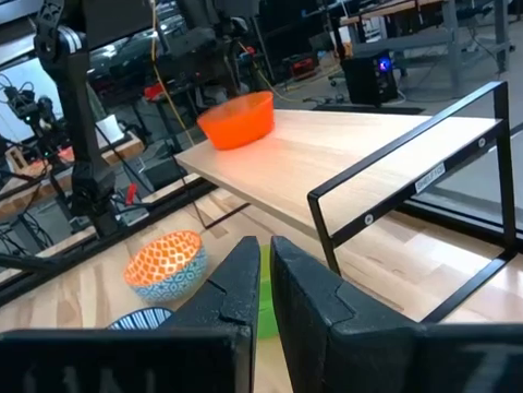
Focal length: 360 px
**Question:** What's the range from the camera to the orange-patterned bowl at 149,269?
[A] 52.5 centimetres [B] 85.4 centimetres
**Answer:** A

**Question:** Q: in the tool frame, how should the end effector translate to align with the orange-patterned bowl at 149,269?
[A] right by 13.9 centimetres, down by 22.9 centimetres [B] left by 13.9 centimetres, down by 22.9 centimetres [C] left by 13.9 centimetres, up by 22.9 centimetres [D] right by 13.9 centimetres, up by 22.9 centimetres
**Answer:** B

